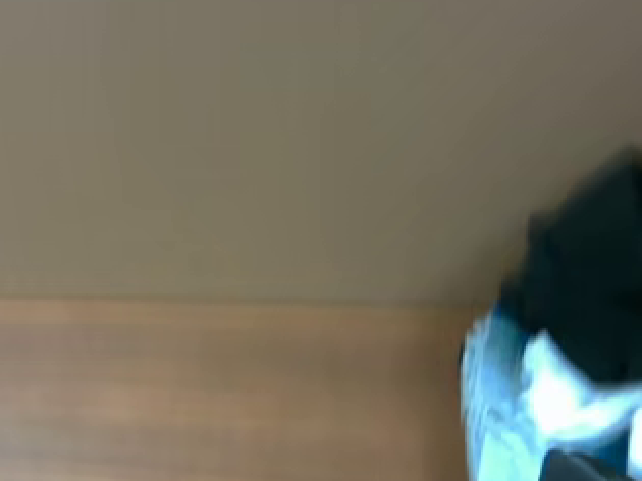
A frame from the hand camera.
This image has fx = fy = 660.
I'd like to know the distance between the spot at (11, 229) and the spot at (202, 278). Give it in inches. Around 8.5 inches.
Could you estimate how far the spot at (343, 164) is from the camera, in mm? Around 595 millimetres.
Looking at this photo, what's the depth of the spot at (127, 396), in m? Around 0.582 metres.
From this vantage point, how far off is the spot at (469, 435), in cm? Around 48.2 centimetres.
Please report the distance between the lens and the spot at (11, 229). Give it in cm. Around 67.7 centimetres.
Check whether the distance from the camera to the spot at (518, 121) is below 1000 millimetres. Yes.
